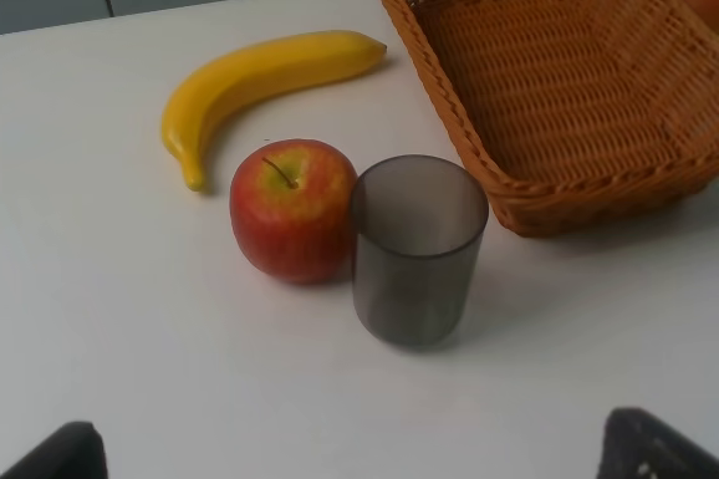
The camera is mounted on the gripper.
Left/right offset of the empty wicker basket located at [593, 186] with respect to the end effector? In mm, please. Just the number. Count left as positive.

-144

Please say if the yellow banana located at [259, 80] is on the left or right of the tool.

left

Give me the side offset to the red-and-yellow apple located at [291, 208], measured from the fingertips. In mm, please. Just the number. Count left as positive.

22

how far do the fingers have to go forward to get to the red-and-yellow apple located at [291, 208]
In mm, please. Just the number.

286

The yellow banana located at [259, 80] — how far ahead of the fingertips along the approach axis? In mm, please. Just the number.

446

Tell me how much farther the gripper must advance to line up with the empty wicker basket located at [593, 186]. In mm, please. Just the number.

294

